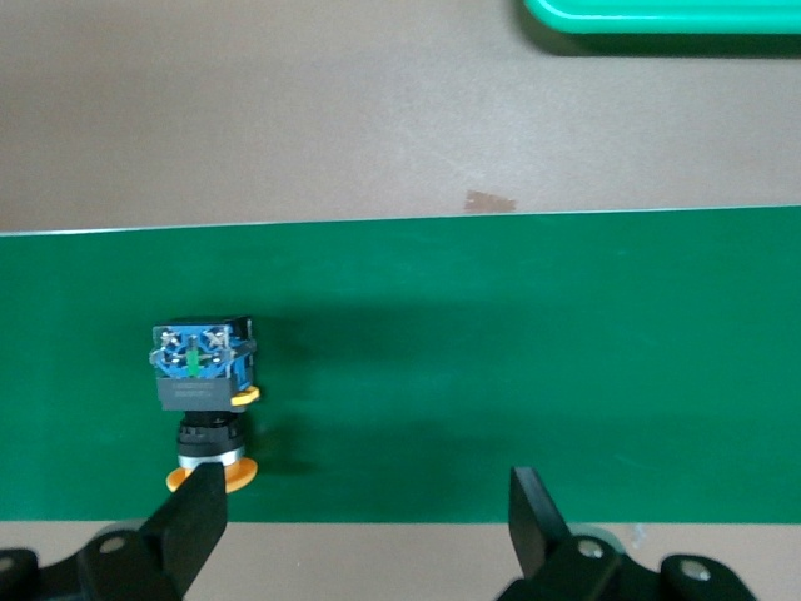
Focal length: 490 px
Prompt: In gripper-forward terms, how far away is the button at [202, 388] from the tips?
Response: 4.9 centimeters

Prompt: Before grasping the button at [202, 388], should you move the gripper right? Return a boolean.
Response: False

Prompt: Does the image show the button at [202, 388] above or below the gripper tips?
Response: Above

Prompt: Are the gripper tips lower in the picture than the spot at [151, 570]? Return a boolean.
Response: False

